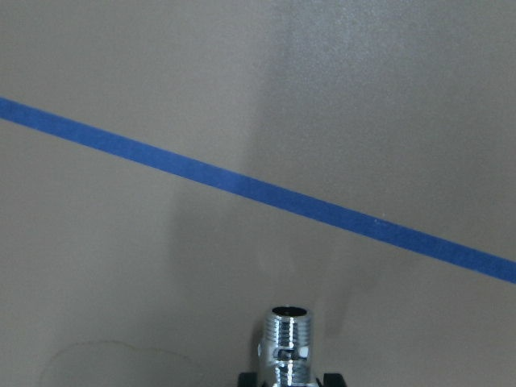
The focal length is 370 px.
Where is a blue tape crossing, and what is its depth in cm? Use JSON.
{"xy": [256, 189], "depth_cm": 18.0}
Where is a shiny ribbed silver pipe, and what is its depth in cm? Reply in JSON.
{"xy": [284, 348], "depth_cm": 14.7}
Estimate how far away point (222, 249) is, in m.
0.182
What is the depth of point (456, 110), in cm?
17.6
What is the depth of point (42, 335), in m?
0.186
